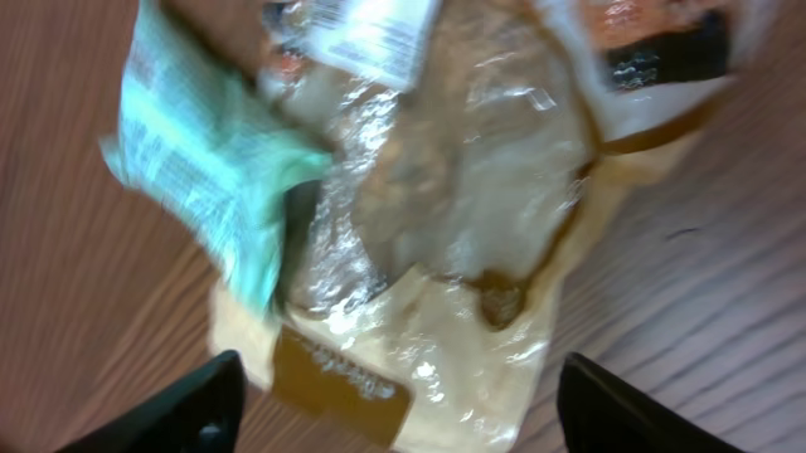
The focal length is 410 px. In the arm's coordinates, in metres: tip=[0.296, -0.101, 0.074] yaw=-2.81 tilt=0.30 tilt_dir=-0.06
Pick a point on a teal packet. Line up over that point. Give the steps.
Teal packet: pixel (203, 151)
Going straight down, the gripper lands at: (446, 270)
Error right in the picture ≈ -0.104 m
Error up in the picture ≈ 0.040 m
Picture right, in the arm's axes = (cos(yaw), sin(yaw)) = (cos(-2.81), sin(-2.81)) = (-0.946, -0.326)
Picture up, in the arm's axes = (-sin(yaw), cos(yaw)) = (0.326, -0.946)
Move = error right × picture right + error up × picture up = -0.104 × (-0.946, -0.326) + 0.040 × (0.326, -0.946) = (0.111, -0.004) m
Target = tip + move = (0.296, -0.101) + (0.111, -0.004) = (0.407, -0.105) m
Distance to move = √(0.111² + (-0.004)²) = 0.111 m
Lined up before moving (within 0.02 m)? 0.111 ≥ 0.02, so no
